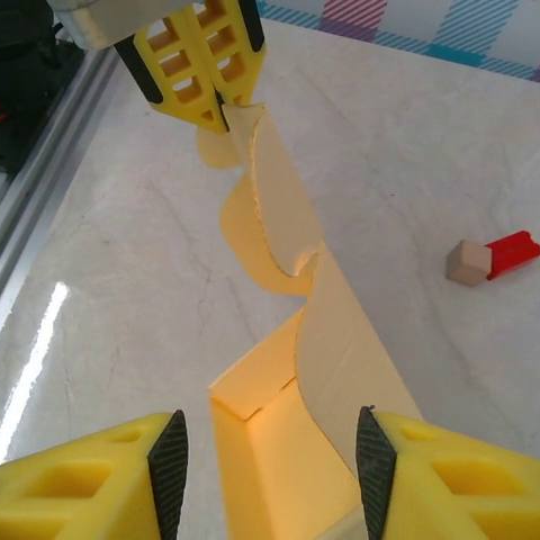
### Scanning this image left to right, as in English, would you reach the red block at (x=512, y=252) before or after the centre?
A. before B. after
B

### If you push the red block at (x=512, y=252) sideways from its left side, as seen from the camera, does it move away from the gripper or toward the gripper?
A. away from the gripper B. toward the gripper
A

